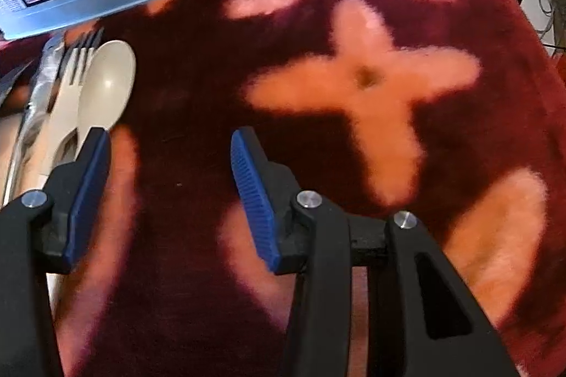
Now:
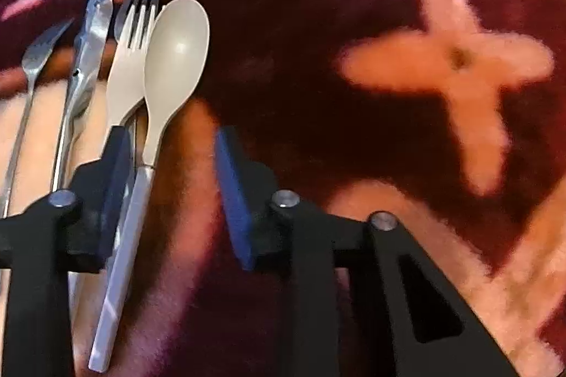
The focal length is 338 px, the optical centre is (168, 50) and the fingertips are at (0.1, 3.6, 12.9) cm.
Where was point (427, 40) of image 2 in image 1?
[334, 63]
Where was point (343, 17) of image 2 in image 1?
[253, 49]
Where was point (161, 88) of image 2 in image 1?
[91, 118]
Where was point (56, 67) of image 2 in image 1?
[14, 102]
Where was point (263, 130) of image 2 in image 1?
[172, 151]
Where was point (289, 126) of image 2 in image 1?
[194, 146]
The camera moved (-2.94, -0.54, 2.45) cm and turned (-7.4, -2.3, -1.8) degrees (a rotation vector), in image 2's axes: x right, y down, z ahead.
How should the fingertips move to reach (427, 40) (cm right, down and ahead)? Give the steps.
Match in image 1: (334, 63)
Lens distortion: too large to triangulate
Depth by eye ≈ 11.3 cm
Right of the camera ≈ 11.1 cm
Down from the camera ≈ -0.4 cm
From the fingertips = (right, down, depth) − fingertips = (11.1, -0.4, 11.3) − (0.1, 3.6, 12.9) = (11.0, -4.0, -1.6) cm
Would the fingertips close on that exact spot? no
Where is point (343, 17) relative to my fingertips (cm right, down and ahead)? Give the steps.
Match in image 1: (253, 49)
Lens distortion: too large to triangulate
Depth by eye ≈ 13.8 cm
Right of the camera ≈ 7.9 cm
Down from the camera ≈ -1.5 cm
From the fingertips = (right, down, depth) − fingertips = (7.9, -1.5, 13.8) − (0.1, 3.6, 12.9) = (7.8, -5.1, 0.9) cm
Would the fingertips close on that exact spot? no
